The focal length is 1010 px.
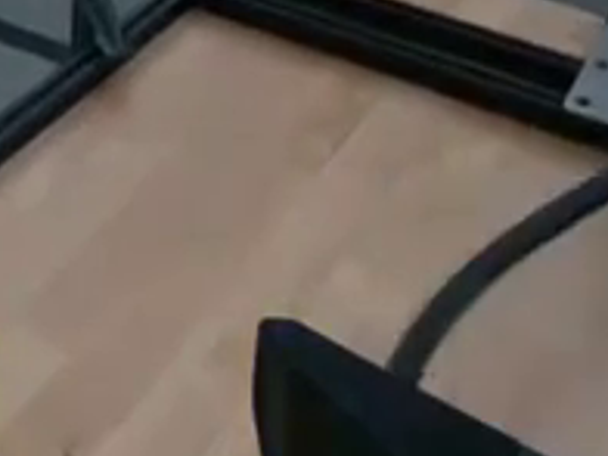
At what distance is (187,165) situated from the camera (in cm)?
66.0

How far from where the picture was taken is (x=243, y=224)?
626mm

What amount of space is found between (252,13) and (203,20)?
0.04m

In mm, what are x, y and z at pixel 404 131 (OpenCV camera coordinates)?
(64, -66, 725)

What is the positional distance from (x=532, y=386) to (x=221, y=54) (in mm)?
335

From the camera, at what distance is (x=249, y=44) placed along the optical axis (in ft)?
2.56

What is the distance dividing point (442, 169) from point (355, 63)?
12.5cm

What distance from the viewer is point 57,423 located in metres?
0.49

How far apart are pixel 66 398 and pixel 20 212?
0.478 ft

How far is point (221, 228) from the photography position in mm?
620

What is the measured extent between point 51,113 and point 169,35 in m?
0.14

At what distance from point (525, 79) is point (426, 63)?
0.230 feet

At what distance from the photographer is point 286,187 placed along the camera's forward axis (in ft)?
2.17

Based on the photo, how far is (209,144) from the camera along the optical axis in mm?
681

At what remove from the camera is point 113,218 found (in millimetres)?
609

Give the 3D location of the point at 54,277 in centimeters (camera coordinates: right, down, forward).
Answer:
(-14.2, 2.9, 56.4)

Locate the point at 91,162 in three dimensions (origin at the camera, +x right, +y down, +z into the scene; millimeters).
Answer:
(-137, -42, 643)

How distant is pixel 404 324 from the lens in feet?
1.94
